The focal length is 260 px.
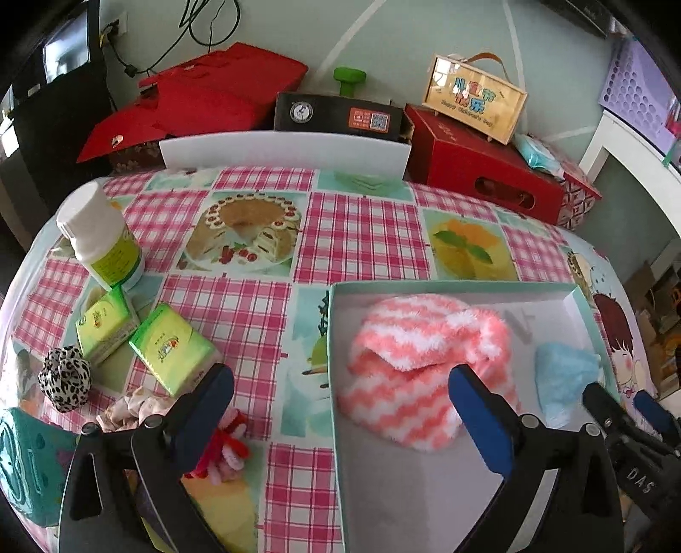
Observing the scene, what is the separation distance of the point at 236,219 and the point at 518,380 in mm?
307

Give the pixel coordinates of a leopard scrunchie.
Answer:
(64,379)

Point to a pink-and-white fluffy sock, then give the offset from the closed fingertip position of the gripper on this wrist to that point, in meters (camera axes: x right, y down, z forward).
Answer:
[422, 366], offset (0.048, 0.008, 0.011)

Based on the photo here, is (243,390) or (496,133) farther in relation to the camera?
(496,133)

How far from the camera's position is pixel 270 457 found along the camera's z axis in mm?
136

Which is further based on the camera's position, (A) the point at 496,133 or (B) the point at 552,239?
(A) the point at 496,133

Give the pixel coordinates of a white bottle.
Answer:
(102, 238)

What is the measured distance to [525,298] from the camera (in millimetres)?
217

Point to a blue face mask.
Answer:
(562, 379)

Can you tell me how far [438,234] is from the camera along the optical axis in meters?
0.26

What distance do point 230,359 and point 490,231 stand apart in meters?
0.31

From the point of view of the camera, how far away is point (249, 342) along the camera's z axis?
180 mm

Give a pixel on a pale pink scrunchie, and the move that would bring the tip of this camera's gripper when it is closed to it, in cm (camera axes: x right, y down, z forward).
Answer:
(132,409), offset (-13.2, 4.0, -1.5)

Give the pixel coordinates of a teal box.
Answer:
(26, 451)

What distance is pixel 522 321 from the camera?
0.685 feet

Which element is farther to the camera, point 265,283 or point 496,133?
point 496,133

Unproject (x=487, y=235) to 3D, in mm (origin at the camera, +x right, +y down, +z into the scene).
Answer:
(179, -69, 274)

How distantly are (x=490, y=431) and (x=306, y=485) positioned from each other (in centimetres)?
11.8

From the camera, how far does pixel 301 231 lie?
0.807ft

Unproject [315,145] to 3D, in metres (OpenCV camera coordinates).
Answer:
(-0.033, -0.205, 0.322)

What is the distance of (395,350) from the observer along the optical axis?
0.482 feet

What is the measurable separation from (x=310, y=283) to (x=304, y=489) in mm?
155

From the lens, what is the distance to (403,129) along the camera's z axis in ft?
1.06
